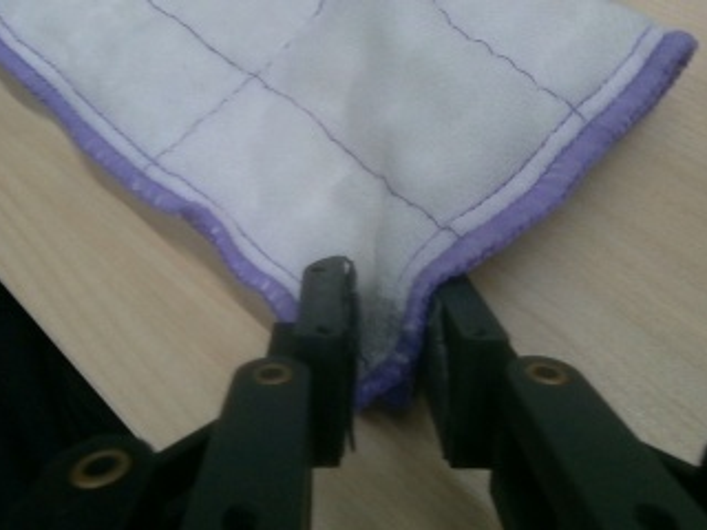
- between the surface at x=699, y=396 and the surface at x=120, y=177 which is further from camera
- The surface at x=120, y=177
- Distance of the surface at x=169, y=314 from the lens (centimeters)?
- 11.9 cm
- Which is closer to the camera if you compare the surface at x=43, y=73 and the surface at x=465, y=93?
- The surface at x=465, y=93
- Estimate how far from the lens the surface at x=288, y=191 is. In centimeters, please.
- 12.8 cm
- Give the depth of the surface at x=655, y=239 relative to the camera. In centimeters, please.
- 11.8 cm
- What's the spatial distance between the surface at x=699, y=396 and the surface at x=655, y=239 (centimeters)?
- 3.7 cm
